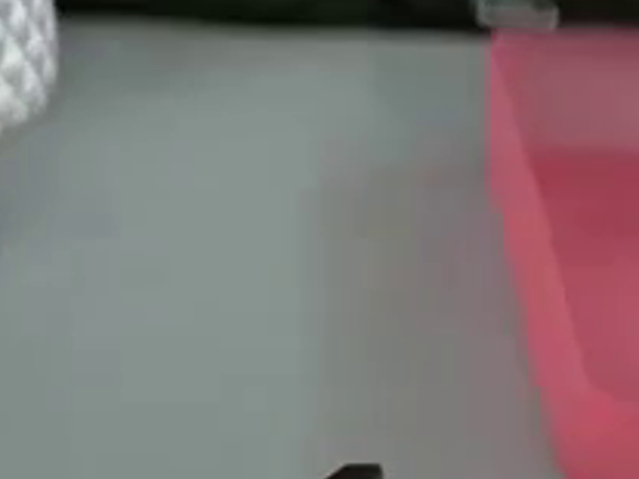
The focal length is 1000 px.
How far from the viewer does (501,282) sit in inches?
18.20

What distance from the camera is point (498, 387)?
0.411 m

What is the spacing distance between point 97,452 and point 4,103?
8.30 inches

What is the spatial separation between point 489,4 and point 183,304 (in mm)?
289

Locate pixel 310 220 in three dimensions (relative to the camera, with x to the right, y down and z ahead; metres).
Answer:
(-0.002, -0.008, 0.492)

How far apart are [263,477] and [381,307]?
104mm

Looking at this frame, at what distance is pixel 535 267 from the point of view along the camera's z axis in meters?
0.413

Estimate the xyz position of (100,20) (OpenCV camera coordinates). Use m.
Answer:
(-0.121, -0.124, 0.626)

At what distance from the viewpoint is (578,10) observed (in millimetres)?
658

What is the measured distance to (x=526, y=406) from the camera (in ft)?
1.326

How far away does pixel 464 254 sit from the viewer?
477 millimetres

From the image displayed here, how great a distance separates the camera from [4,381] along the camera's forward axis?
414 mm

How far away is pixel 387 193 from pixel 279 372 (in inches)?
5.16

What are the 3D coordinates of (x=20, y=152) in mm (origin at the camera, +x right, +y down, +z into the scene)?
(-140, -40, 525)

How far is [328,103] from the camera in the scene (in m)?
0.570

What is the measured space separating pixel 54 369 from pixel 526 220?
20.1 centimetres

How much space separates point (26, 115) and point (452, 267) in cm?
22.9

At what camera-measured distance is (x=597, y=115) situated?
52.8 centimetres
